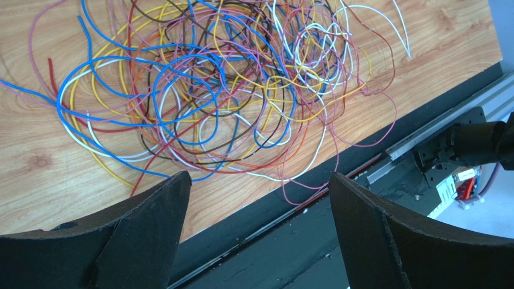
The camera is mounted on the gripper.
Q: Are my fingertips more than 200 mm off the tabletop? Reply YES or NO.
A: NO
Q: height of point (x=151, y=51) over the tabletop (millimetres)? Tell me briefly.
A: Its height is 0 mm.
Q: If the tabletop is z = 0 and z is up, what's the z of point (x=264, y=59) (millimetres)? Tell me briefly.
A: Its height is 17 mm.
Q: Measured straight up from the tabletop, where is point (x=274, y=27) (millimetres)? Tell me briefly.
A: Its height is 15 mm.
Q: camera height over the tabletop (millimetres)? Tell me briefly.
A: The camera is at 258 mm.
